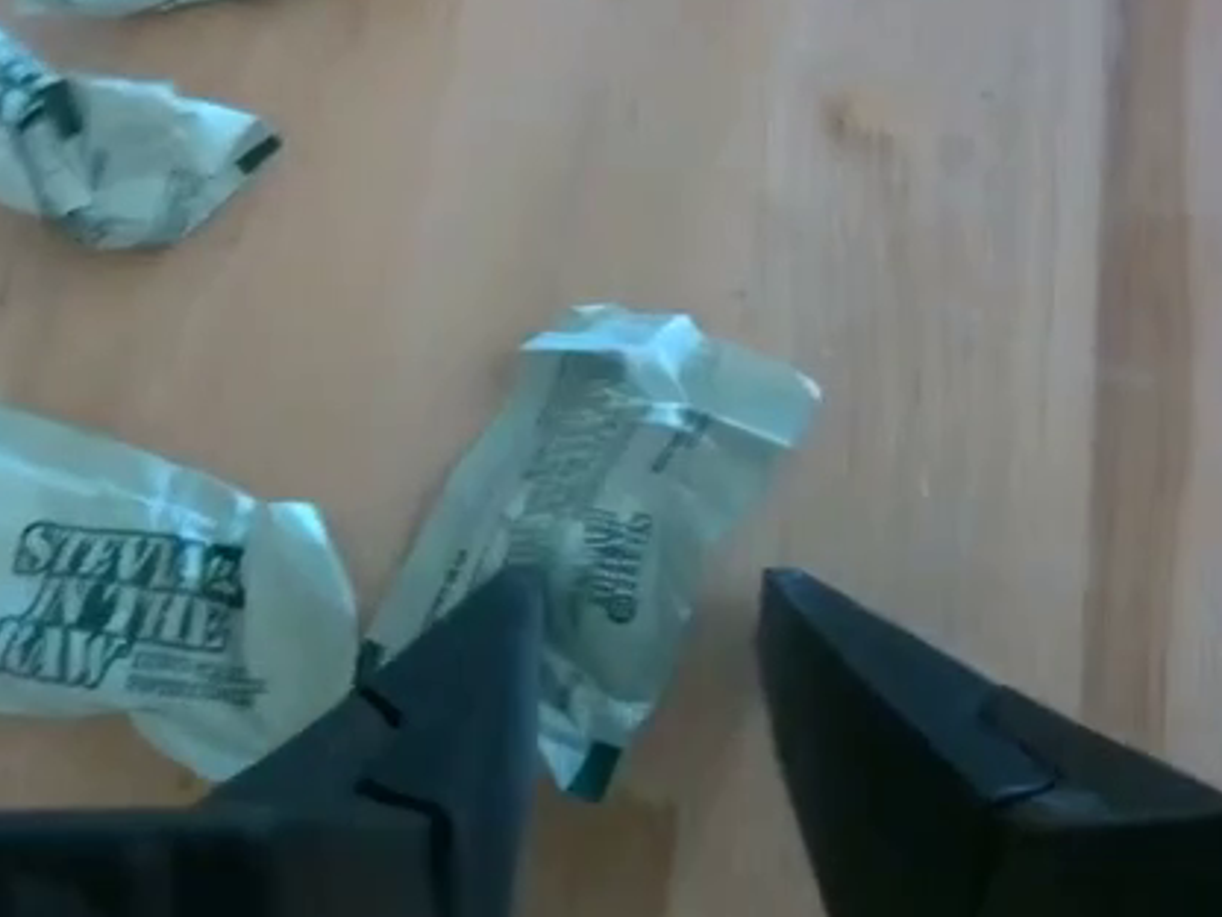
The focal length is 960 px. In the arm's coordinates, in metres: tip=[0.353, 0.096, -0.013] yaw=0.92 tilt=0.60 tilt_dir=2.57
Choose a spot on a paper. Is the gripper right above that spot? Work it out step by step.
Paper: at (615, 471)
Spot straight below the gripper: (670, 618)
Gap right in the image ≈ -0.006 m
Gap up in the image ≈ 0.018 m
Image right, in the arm's axes = (cos(yaw), sin(yaw)) = (cos(0.92), sin(0.92)) = (0.606, 0.796)
Image up, in the arm's axes = (-sin(yaw), cos(yaw)) = (-0.796, 0.606)
Move = gap right * image right + gap up * image up = -0.006 * (0.606, 0.796) + 0.018 * (-0.796, 0.606) = (-0.018, 0.006) m
New position = tip + move = (0.353, 0.096) + (-0.018, 0.006) = (0.335, 0.102) m
Distance to move = sqrt((-0.018)^2 + 0.006^2) = 0.019 m
Lined up (within 0.02 m)? 0.019 < 0.02, so yes
